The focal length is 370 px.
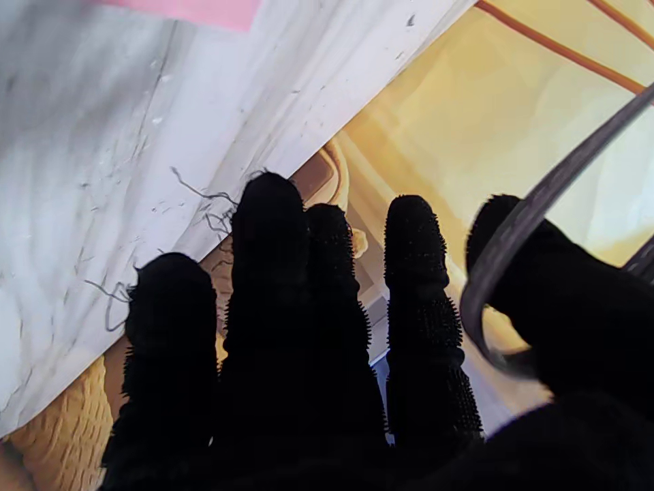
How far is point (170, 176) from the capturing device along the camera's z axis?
0.939ft

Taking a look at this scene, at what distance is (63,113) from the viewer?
17.1cm

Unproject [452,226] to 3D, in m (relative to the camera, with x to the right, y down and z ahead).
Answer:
(0.153, -0.024, 0.449)

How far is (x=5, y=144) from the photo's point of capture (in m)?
0.16

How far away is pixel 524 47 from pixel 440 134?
143mm

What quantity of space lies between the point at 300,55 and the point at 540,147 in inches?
12.30

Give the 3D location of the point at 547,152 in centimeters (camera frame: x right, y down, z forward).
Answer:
(25.8, -10.9, 42.5)

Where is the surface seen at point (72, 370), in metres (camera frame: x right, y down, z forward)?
(-0.369, 0.181, 0.550)

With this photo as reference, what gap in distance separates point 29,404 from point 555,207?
0.74m

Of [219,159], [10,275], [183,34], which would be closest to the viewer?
[183,34]

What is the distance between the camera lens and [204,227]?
17.11 inches

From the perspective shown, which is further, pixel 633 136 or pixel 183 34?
pixel 633 136

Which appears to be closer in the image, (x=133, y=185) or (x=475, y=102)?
(x=133, y=185)

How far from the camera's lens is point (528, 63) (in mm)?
439

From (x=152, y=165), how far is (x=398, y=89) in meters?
0.34

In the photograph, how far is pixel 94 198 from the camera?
0.24 m

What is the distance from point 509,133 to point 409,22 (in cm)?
17.8

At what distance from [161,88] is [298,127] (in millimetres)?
197

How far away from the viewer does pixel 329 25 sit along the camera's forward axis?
0.27 meters

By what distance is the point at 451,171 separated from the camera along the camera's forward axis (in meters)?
0.45

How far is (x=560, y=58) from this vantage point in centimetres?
42.9

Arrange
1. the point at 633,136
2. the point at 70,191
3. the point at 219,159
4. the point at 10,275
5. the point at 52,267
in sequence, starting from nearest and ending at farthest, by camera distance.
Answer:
1. the point at 70,191
2. the point at 10,275
3. the point at 52,267
4. the point at 219,159
5. the point at 633,136
